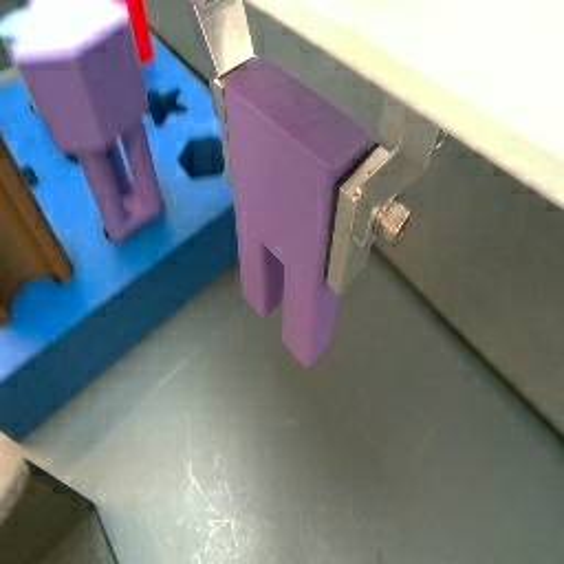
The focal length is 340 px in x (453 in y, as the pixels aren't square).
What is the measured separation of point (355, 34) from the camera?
0.235ft

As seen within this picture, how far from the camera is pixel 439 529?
0.678 ft

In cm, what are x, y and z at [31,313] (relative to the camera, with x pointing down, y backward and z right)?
(1.5, -20.9, -14.9)

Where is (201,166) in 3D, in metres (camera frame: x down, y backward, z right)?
(-0.076, -0.300, -0.065)

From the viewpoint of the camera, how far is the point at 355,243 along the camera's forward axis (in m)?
0.117

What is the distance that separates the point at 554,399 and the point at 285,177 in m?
0.229

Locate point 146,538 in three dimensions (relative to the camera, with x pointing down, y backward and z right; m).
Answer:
(0.114, -0.201, -0.076)

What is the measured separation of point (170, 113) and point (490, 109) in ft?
0.993

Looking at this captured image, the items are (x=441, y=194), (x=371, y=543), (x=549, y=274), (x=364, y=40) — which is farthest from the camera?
(x=441, y=194)

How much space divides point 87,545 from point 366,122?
0.995 ft

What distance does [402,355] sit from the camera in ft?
0.848

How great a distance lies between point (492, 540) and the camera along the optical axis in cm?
20.5

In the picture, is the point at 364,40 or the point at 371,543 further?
the point at 371,543

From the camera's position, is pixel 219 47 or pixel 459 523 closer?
pixel 219 47

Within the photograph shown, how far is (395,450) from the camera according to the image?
0.746ft

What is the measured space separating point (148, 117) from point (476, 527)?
33.2cm

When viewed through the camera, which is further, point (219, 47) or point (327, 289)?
point (327, 289)

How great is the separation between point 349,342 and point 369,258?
6.7 centimetres

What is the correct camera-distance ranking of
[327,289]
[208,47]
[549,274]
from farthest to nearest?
[549,274] → [327,289] → [208,47]

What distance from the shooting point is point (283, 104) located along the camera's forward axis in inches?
4.64

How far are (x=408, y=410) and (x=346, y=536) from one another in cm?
7.7

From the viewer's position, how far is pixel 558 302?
226 mm

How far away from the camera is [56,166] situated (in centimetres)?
26.8
